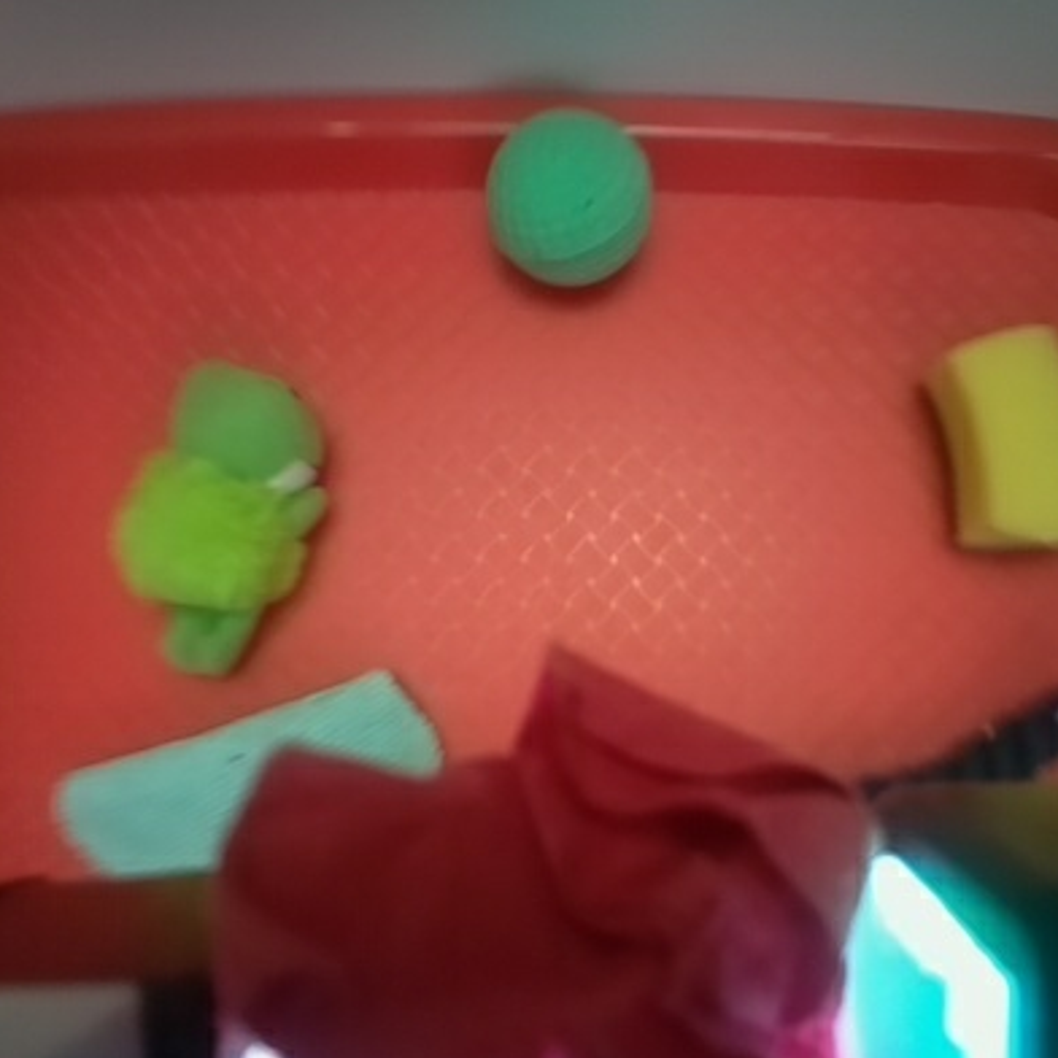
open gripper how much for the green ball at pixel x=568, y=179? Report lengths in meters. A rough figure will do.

Best guess: 0.04 m.

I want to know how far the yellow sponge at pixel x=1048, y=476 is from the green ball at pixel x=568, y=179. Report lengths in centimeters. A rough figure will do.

Straight line: 13 cm.

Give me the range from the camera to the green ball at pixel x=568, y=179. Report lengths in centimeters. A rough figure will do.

Close to 20 cm.

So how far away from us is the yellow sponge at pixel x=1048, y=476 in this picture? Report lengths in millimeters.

Around 205 mm.

